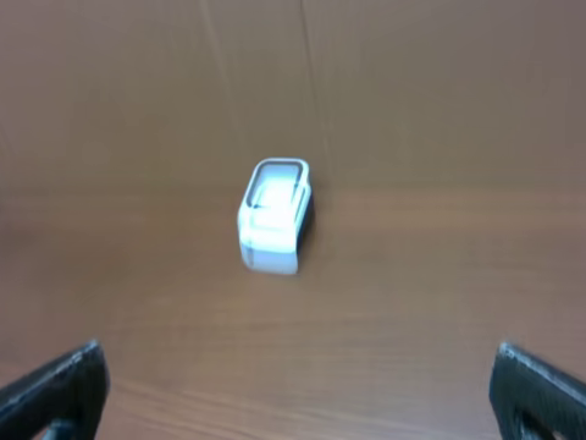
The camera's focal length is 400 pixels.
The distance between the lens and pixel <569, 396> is 6.8 centimeters.
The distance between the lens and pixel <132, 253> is 68.7 centimeters.
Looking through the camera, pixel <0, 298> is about 65.5 centimeters away.
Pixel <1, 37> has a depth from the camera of 67.4 centimeters.
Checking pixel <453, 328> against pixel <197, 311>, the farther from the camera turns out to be pixel <197, 311>.
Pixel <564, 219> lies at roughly 54.8 centimeters from the camera.
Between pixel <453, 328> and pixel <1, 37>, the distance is 83.8 centimeters.
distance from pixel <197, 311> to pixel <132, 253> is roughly 21.6 centimeters
